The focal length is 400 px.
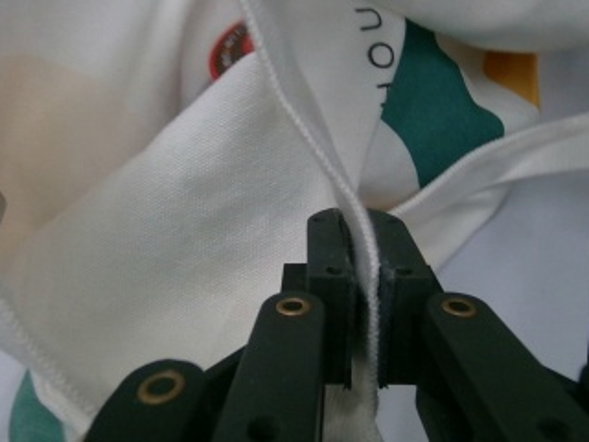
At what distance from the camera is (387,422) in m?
0.144

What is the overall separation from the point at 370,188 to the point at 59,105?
140 mm

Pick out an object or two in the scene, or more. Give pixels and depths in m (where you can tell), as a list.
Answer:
- tote bag (150, 229): 0.139 m
- strap (567, 139)

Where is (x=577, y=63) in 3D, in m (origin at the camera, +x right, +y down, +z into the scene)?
(0.158, -0.088, 0.215)

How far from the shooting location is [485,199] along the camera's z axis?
0.568 feet

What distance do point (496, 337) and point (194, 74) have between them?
173mm

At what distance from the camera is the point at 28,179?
0.174 m

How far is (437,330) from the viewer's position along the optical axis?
6.6 cm

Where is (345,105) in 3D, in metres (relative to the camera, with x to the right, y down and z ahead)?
(0.019, -0.044, 0.152)

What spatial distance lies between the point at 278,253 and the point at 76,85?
0.122 metres

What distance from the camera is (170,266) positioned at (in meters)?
0.145

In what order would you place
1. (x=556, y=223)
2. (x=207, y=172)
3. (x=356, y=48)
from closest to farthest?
(x=207, y=172) < (x=356, y=48) < (x=556, y=223)

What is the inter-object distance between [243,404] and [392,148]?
0.129 metres

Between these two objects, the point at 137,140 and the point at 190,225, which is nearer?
the point at 190,225

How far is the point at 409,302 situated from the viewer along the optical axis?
78 mm

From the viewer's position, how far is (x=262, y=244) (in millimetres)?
143

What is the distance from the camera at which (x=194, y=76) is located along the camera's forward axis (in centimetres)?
18.9

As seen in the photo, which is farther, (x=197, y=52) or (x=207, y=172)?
(x=197, y=52)
